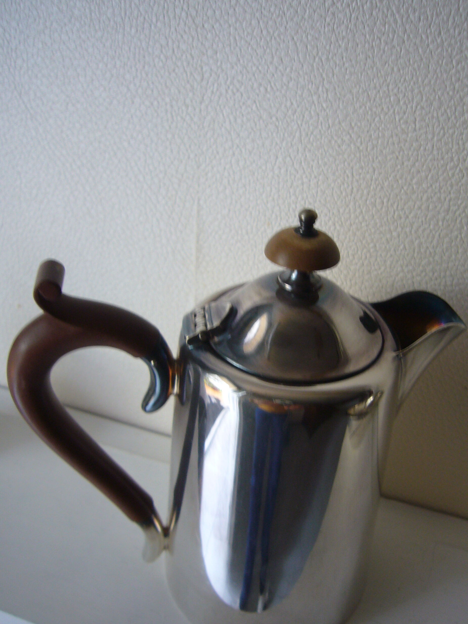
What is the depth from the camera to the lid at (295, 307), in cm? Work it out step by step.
Edges: (185, 338), (316, 215)
Real span across the line of sight: about 6.3 cm
Span in the image = sqrt((316 - 185)^2 + (338 - 215)^2) = 180 px
Focal length: about 580 px
Distance = focal length * real span / span in the image = 580 * 6.3 / 180 = 20.3 cm
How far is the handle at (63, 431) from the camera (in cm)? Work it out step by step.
Edges: (46, 261), (150, 561)
Real span across the line of sight: about 13.1 cm
Span in the image = sqrt((150 - 46)^2 + (561 - 261)^2) = 318 px
Distance = focal length * real span / span in the image = 580 * 13.1 / 318 = 23.9 cm
